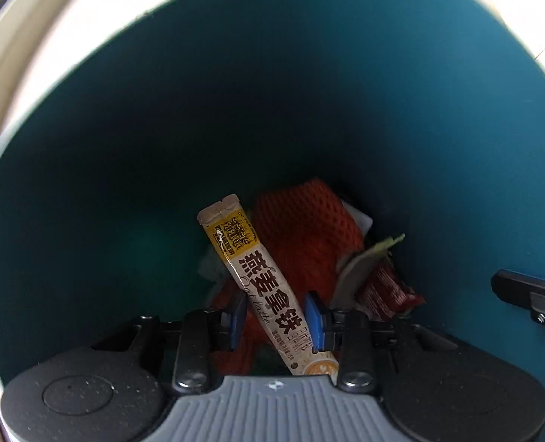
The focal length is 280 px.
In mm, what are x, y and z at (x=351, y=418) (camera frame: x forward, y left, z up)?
(46, -16, -41)

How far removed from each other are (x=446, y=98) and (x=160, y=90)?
4.97 inches

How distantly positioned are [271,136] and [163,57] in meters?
0.09

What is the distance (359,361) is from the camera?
0.07 meters

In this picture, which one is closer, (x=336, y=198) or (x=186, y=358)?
(x=186, y=358)

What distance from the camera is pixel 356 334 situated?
0.265 ft

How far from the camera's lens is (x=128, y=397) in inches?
1.86

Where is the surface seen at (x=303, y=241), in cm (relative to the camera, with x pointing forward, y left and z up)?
(21.5, -2.4, -1.6)

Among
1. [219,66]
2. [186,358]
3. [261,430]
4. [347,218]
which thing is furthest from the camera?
[347,218]

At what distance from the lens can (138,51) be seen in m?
0.08

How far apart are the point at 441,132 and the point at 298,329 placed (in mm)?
129

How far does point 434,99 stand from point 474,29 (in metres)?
0.05

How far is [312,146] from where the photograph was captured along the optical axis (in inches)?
7.82

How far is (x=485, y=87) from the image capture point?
0.08 m

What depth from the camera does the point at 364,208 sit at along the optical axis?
0.25 metres

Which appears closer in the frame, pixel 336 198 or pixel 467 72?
pixel 467 72

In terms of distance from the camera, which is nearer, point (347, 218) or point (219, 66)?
point (219, 66)

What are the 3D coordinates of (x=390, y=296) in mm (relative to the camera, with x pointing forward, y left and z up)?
(246, -114, -73)

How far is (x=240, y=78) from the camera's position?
0.12 metres

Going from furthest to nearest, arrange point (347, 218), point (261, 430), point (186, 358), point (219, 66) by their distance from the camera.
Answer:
point (347, 218) > point (219, 66) > point (186, 358) > point (261, 430)

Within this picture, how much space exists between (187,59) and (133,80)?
22 millimetres

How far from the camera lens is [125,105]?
93mm

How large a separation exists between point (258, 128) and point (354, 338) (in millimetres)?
123
